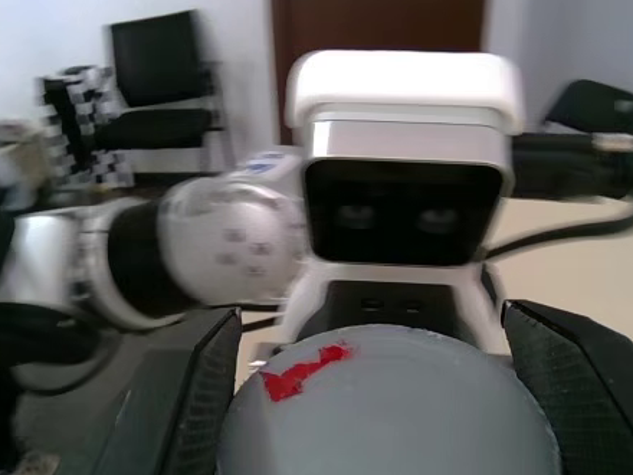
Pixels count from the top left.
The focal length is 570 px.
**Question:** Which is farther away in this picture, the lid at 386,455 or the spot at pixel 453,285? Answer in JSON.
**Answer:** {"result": "spot at pixel 453,285"}

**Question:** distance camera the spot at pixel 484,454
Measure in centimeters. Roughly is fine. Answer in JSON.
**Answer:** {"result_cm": 7}

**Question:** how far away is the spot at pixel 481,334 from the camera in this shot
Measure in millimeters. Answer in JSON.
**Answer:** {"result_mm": 143}

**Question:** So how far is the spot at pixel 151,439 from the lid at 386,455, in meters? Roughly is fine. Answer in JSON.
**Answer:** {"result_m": 0.03}

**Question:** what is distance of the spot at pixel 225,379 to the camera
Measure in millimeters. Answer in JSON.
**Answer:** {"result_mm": 86}

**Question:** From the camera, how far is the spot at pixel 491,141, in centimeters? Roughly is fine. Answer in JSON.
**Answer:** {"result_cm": 12}

